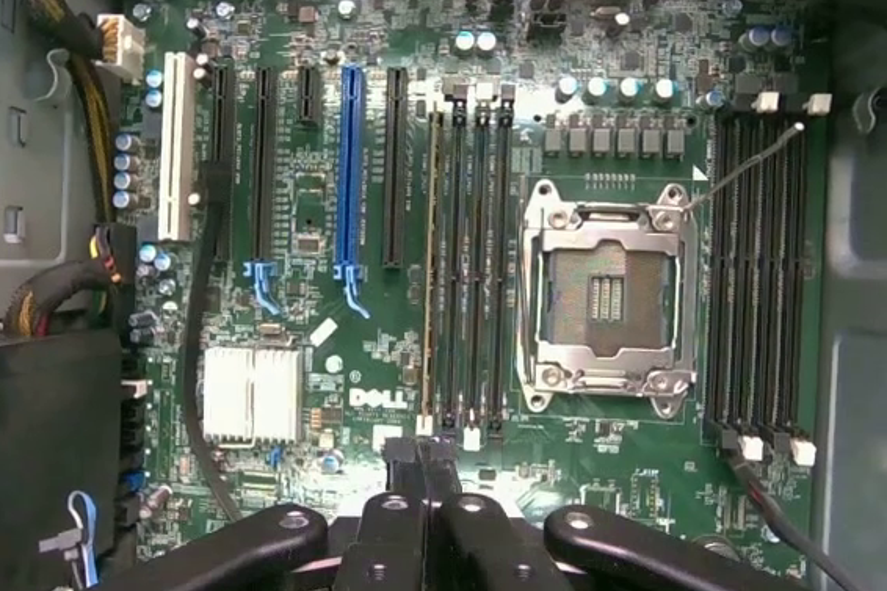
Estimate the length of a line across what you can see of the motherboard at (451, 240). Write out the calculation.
Physical span: about 30.8 cm
Endpoints: (139, 231), (821, 251)
Span in the image = sqrt((821 - 139)^2 + (251 - 231)^2) = 682 px
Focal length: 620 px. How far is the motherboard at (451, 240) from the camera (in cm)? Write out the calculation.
Depth = focal length * physical span / span in the image = 620 * 30.8 / 682 = 28.0 cm
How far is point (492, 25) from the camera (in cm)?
28.0
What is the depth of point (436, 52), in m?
0.283
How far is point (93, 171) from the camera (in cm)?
29.0
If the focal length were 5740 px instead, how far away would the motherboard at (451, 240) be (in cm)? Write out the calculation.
Depth = focal length * physical span / span in the image = 5740 * 30.8 / 682 = 259.2 cm
